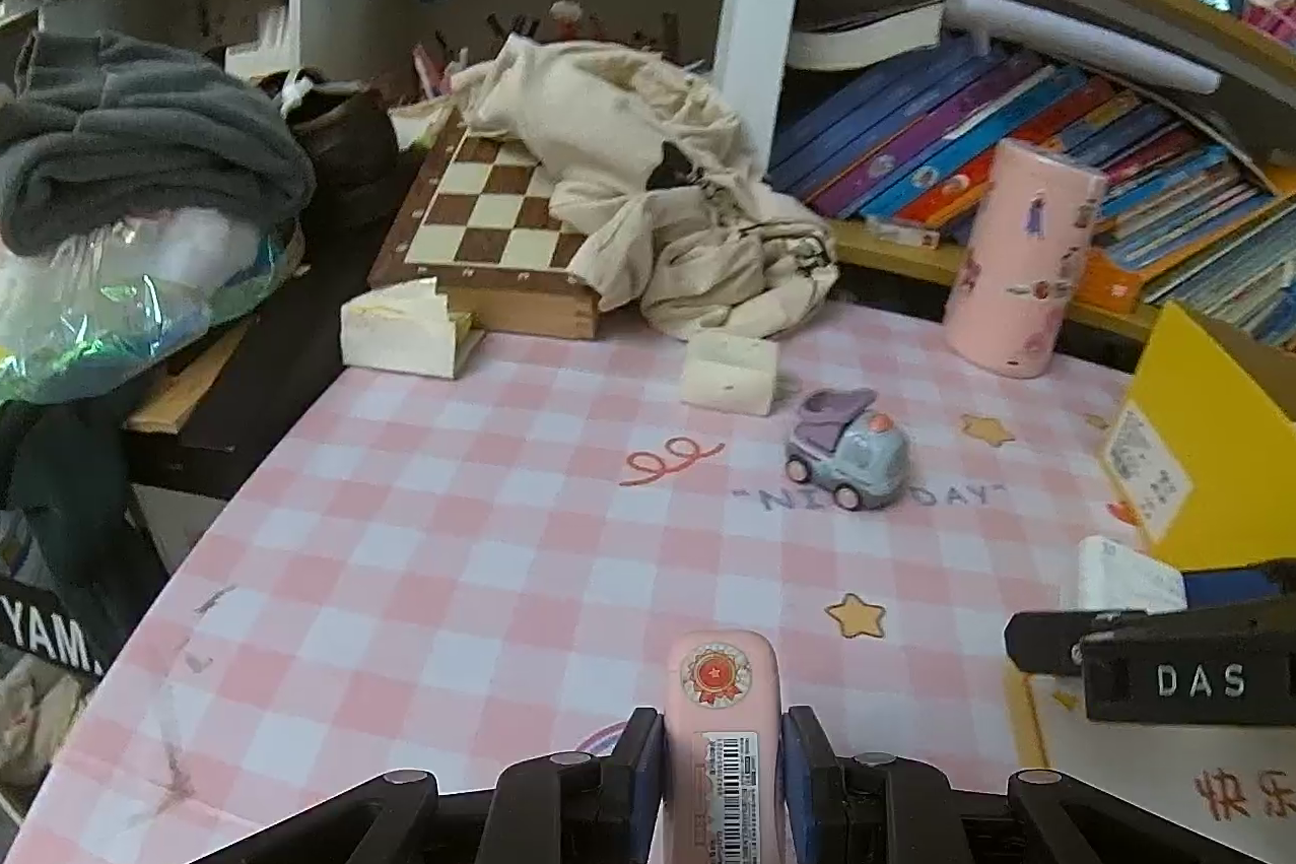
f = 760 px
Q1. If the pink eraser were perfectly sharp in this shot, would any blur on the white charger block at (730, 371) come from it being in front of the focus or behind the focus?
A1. behind the focus

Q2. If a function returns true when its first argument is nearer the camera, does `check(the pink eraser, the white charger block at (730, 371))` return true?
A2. yes

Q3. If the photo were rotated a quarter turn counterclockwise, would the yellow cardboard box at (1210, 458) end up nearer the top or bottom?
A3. top

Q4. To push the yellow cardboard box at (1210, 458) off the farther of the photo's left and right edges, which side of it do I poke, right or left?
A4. right

